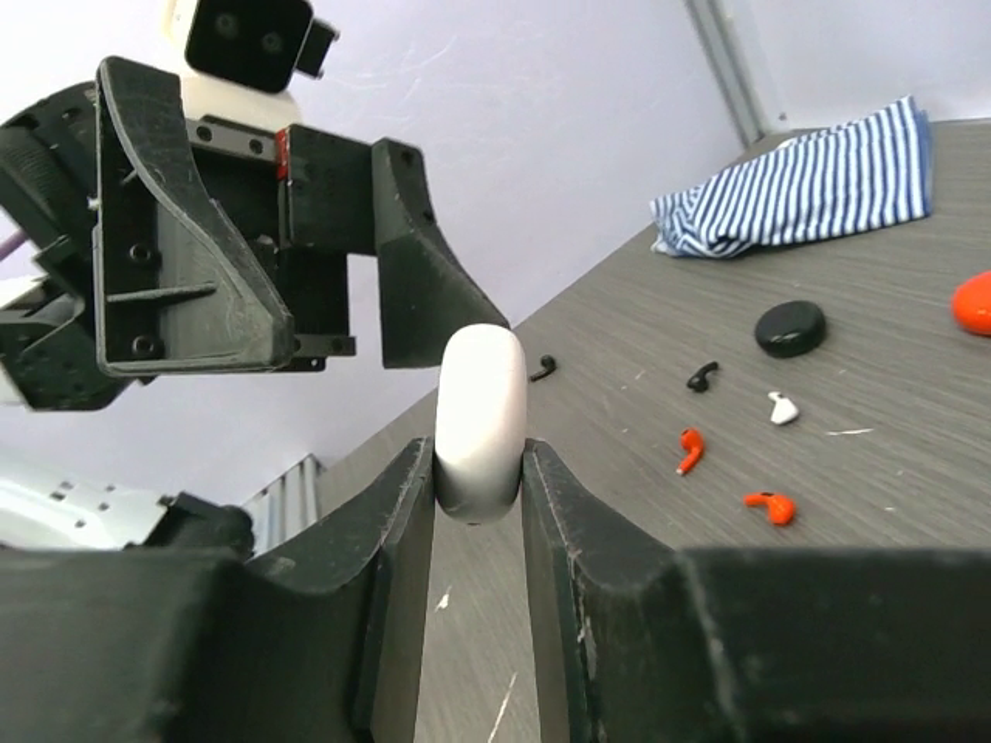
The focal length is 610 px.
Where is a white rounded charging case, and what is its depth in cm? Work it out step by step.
Pixel: (482, 395)
Edges: (474, 524), (486, 323)
Size in the image = √((486 - 474)² + (524 - 323)²) = 201 px
Real size ≈ 4.6 cm
Distance from the camera = focal length × real size / size in the image = 610 × 4.6 / 201 = 14.0 cm
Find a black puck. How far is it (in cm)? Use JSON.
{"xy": [790, 328], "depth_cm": 42.9}
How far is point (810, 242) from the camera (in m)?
0.53
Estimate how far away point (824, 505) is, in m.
0.33
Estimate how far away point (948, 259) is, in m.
0.42
